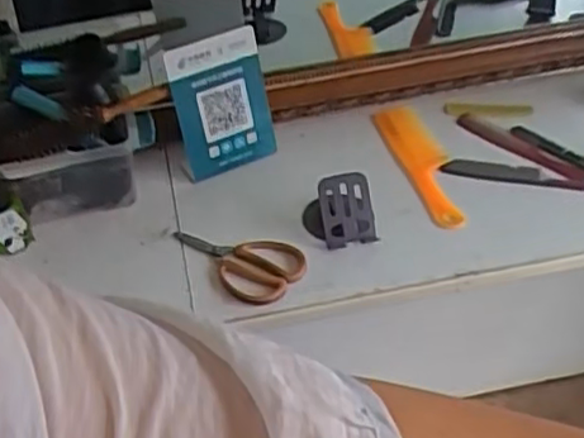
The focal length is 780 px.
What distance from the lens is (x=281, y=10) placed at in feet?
3.968

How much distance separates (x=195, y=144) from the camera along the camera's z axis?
951 mm

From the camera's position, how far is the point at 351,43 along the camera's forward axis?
1.213 metres

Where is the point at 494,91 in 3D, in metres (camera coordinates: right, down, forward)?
(0.265, -0.167, 1.036)

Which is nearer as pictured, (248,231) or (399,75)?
(248,231)

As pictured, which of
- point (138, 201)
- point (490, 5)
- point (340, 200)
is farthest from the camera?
point (490, 5)

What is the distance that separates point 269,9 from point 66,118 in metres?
0.435

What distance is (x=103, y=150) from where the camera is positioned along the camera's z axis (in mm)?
872

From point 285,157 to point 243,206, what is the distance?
0.312 ft

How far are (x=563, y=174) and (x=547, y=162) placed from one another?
0.078 feet

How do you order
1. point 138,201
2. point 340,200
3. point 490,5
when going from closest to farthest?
1. point 340,200
2. point 138,201
3. point 490,5

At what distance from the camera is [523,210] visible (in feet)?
3.068

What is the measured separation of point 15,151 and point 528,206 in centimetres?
61.5

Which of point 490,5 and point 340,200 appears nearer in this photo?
point 340,200

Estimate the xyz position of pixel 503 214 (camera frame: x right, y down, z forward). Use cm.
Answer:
(25.0, -0.5, 93.6)

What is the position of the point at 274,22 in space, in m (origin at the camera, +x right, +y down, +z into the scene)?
(-0.028, -0.307, 1.214)

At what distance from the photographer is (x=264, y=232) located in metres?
0.905

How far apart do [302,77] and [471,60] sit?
22.1 centimetres

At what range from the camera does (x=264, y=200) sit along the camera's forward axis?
0.919 meters

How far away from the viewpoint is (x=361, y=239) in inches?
35.48

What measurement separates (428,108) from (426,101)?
0.013 meters

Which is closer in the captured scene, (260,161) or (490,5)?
(260,161)

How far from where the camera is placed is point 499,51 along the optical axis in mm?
1011
